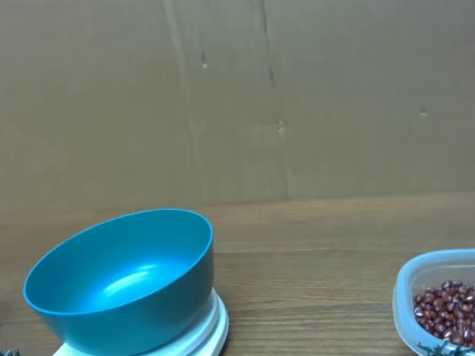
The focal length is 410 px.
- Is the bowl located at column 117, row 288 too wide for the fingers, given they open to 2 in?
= yes
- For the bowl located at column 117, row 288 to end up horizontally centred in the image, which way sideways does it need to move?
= right
